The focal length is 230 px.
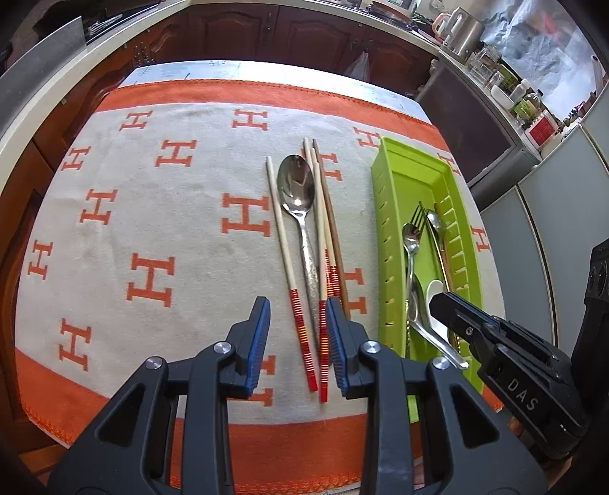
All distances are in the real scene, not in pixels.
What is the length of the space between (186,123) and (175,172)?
0.088 m

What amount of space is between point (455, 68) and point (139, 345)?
1195 millimetres

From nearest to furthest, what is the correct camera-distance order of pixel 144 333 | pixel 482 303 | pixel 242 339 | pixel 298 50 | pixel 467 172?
pixel 242 339, pixel 144 333, pixel 482 303, pixel 467 172, pixel 298 50

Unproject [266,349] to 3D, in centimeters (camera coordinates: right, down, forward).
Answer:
(-2.6, 9.0, 17.5)

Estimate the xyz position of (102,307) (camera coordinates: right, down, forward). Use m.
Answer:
(-0.179, 0.063, 0.152)

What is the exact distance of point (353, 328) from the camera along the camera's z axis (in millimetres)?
91

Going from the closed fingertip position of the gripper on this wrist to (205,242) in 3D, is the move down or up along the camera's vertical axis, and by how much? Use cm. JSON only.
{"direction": "up", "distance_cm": 3.2}

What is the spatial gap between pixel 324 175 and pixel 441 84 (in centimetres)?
97.5

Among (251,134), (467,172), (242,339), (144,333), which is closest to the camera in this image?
(242,339)

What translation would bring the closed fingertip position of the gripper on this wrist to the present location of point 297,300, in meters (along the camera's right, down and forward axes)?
(0.000, 0.017, 0.063)

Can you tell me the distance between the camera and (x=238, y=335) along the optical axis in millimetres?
88

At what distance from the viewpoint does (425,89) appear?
82.4 cm

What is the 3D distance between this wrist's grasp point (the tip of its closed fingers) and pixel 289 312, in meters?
0.068

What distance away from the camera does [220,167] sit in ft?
0.785

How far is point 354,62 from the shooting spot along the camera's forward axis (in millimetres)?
790

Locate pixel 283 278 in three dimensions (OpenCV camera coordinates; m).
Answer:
(-0.013, 0.035, 0.204)

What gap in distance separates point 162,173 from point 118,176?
0.061 m

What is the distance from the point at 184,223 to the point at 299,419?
0.204 metres

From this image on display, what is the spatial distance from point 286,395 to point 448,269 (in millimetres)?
224

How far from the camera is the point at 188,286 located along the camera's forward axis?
0.597 ft

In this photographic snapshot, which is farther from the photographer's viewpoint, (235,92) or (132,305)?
(235,92)

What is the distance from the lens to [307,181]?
9.12 inches

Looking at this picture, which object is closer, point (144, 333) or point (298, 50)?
point (144, 333)

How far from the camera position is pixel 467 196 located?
0.327 m

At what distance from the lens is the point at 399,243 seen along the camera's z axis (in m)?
0.192

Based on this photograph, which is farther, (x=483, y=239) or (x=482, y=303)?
(x=483, y=239)

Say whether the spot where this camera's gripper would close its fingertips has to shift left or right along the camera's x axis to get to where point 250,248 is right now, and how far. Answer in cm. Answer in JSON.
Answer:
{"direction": "left", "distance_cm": 4.3}
